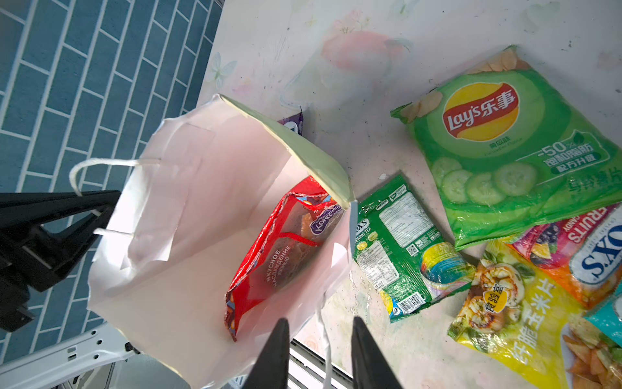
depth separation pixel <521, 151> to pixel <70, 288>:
0.300 metres
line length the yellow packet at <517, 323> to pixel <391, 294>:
0.138 metres
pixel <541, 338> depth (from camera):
0.235 metres
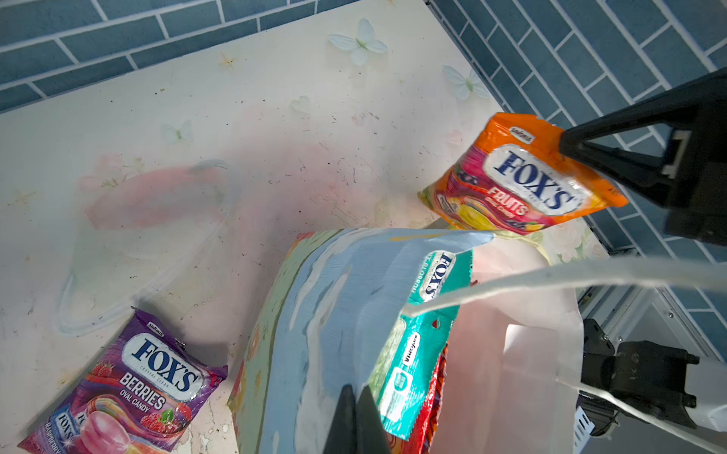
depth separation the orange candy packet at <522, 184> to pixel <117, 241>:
0.106 metres
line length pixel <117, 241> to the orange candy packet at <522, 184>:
0.467 metres
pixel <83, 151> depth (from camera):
0.341 metres
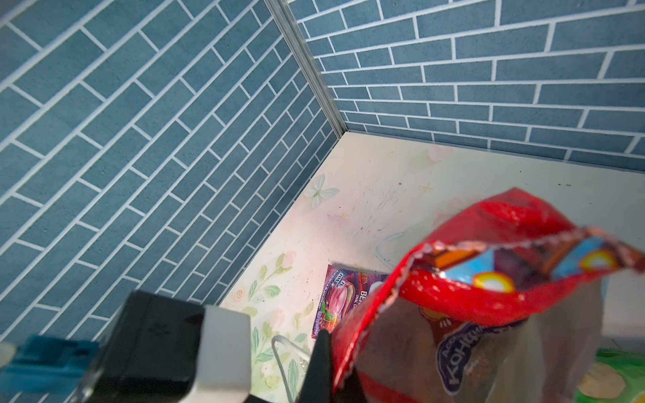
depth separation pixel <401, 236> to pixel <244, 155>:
0.112 metres
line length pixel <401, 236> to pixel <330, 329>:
0.221 metres
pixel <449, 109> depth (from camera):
0.495 metres
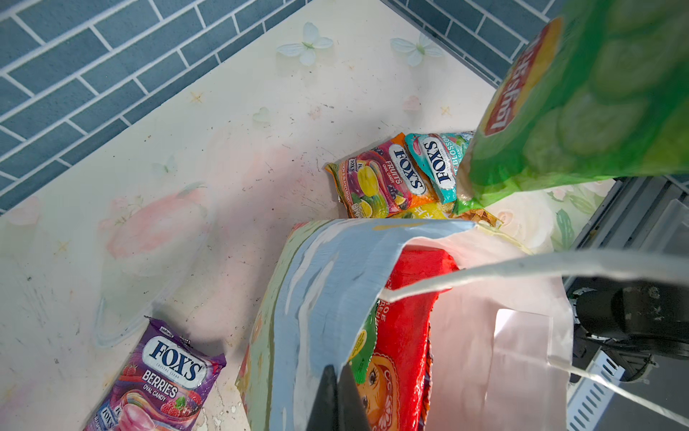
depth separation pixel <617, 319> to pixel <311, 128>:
0.143 metres
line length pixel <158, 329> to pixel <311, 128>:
0.391 metres
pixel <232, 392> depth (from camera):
0.343 metres
